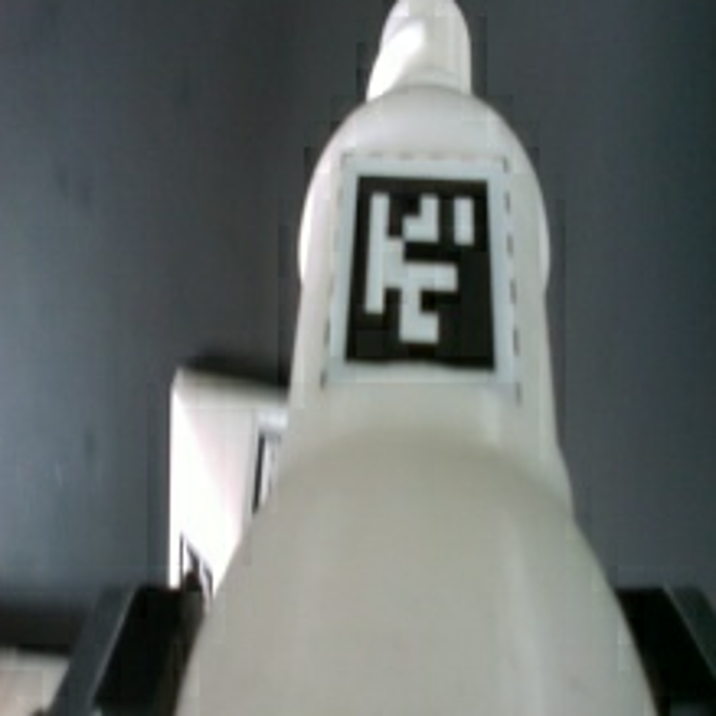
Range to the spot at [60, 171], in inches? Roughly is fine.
~7 in

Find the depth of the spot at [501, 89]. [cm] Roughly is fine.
~19 cm

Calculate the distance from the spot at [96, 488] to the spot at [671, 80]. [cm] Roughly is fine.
~24 cm

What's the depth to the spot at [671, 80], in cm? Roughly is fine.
~19 cm

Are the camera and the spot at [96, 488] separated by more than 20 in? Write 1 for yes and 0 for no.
0

